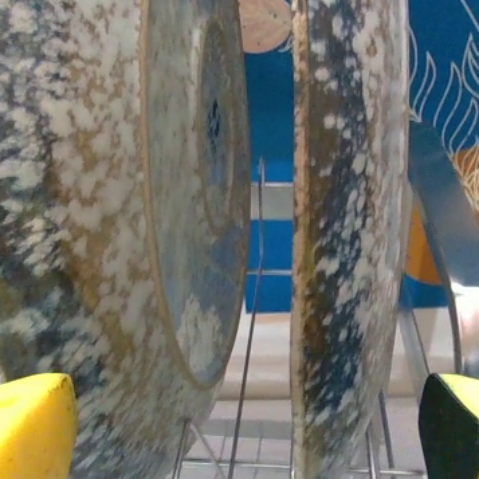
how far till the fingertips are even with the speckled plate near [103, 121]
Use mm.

27

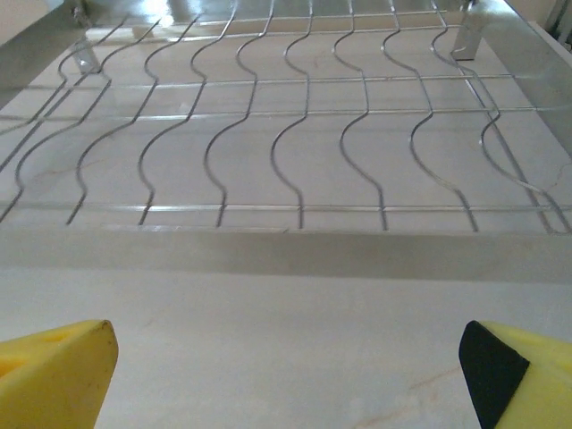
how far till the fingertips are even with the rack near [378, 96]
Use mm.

236

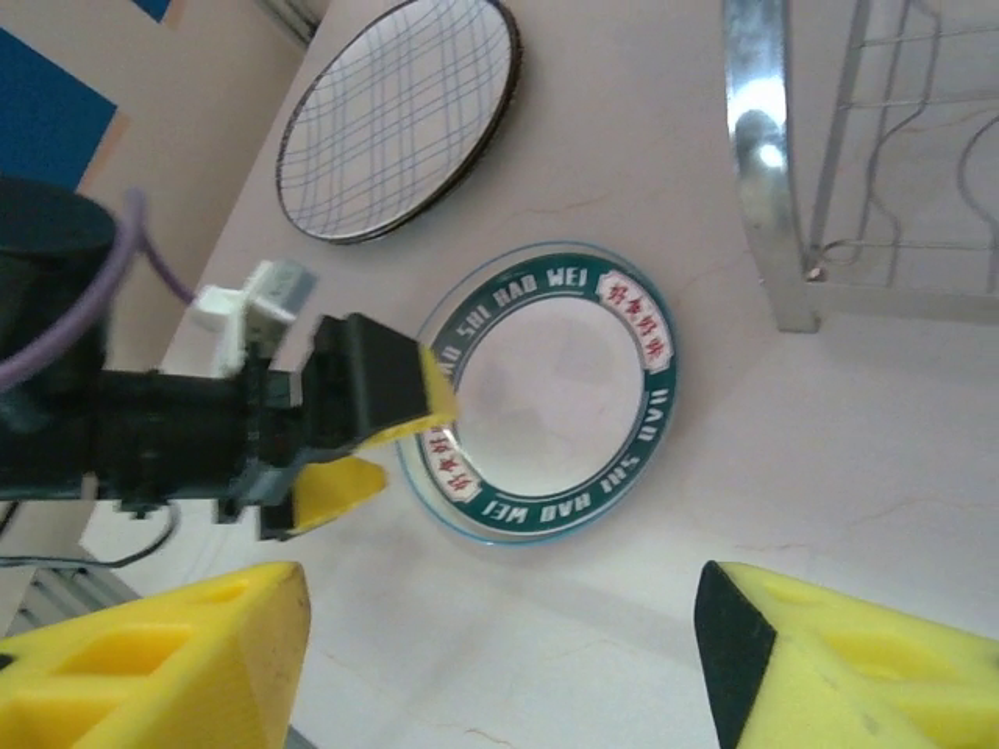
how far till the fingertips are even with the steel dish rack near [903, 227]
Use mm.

253

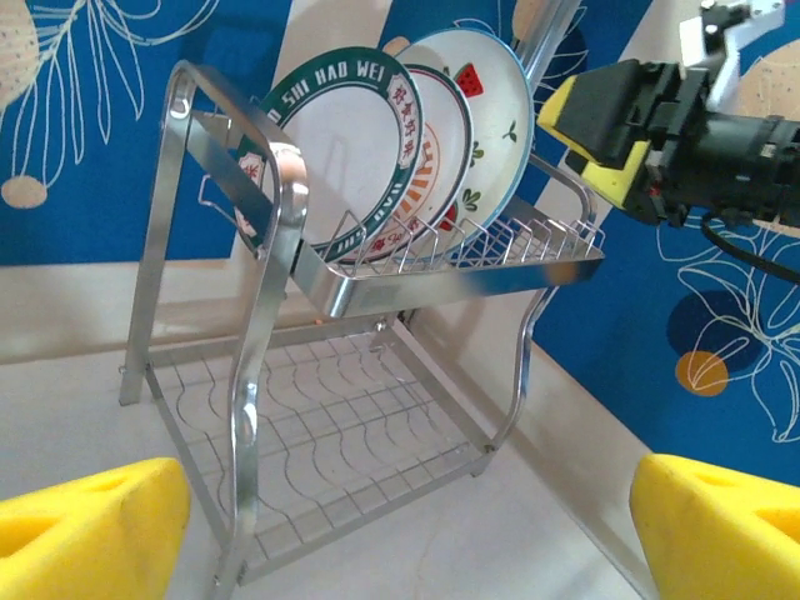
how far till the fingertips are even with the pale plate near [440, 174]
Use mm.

304

